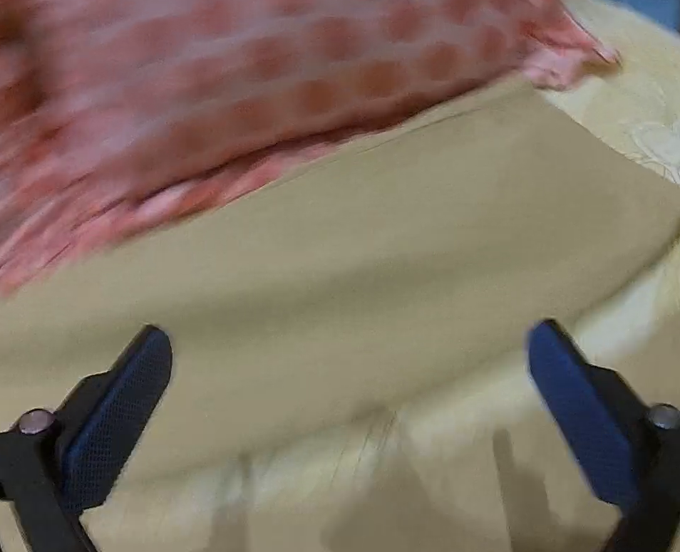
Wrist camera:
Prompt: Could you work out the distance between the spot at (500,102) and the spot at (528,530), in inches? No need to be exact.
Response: Around 10 inches

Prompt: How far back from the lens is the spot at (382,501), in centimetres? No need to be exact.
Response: Around 16 centimetres

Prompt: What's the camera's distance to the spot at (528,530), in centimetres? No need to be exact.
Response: Around 14 centimetres

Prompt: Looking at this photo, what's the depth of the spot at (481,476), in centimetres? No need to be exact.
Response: Around 16 centimetres

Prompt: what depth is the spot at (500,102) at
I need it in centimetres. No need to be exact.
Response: Around 28 centimetres

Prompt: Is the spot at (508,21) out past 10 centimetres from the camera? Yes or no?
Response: Yes

